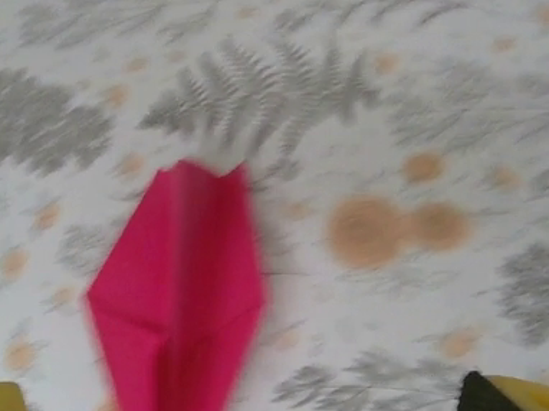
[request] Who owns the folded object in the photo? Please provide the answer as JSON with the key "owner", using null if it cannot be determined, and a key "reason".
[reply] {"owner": null, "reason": "The photo does not show who owns the folded object."}
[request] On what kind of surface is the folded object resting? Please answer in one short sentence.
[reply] The folded object is resting on a light surface printed with leaves and round spots.
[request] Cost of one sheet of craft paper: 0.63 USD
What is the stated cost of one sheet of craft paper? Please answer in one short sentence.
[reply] The stated cost of one sheet of craft paper is 0.63 USD.
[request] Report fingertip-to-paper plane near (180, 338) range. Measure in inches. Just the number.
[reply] 8.0
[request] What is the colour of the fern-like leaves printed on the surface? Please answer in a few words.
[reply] Grey
